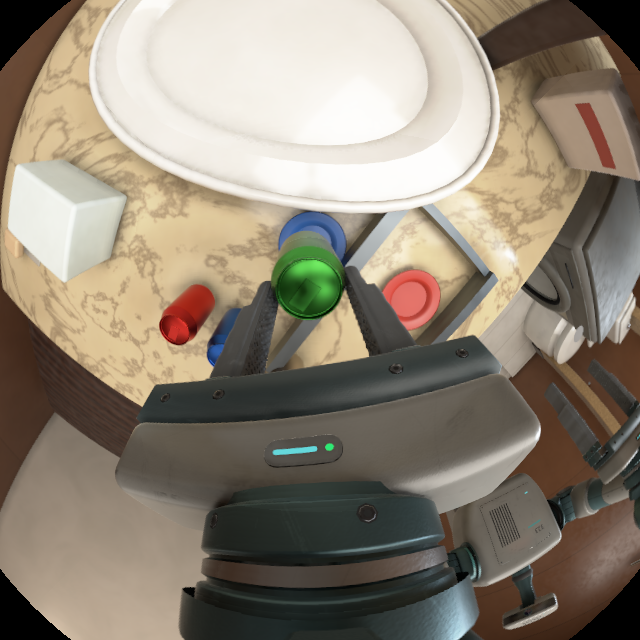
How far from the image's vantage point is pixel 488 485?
5.0 centimetres

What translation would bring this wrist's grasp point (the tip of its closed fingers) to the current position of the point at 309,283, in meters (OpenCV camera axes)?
(0.001, 0.002, -0.030)

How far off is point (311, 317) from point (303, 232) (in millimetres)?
99

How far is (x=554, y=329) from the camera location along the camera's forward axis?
116.1cm

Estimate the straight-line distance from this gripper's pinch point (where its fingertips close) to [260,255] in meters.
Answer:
0.190

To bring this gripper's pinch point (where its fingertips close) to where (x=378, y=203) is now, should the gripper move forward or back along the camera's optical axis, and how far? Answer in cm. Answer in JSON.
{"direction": "forward", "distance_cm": 6.4}

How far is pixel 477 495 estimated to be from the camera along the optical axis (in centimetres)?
5.4

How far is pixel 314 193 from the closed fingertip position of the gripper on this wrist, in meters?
0.139

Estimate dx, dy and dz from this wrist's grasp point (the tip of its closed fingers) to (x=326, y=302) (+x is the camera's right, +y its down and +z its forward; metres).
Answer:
(0.013, 0.015, -0.020)

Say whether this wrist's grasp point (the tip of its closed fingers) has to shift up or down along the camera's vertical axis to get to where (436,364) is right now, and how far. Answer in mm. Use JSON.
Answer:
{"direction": "down", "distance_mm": 43}

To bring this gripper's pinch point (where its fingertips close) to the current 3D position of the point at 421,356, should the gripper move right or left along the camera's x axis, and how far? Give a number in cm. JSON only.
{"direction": "right", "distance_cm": 4.2}

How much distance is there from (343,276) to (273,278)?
5.3cm

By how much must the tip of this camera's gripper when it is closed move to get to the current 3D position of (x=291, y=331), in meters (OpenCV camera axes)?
(-0.038, 0.048, 0.192)

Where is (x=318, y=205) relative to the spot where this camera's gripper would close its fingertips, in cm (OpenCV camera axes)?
(0.7, -10.7, 6.2)

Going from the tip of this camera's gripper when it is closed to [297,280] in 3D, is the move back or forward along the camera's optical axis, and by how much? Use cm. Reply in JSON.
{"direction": "back", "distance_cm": 3.0}

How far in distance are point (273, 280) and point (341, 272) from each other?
0.170 feet

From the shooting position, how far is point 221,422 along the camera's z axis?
6.6 centimetres

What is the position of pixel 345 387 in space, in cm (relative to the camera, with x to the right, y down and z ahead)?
(0.7, 2.0, 7.0)

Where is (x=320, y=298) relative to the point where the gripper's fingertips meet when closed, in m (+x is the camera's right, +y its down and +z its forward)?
(0.009, 0.013, -0.022)

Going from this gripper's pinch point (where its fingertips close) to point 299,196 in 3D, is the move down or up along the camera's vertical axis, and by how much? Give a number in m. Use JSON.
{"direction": "up", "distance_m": 0.120}
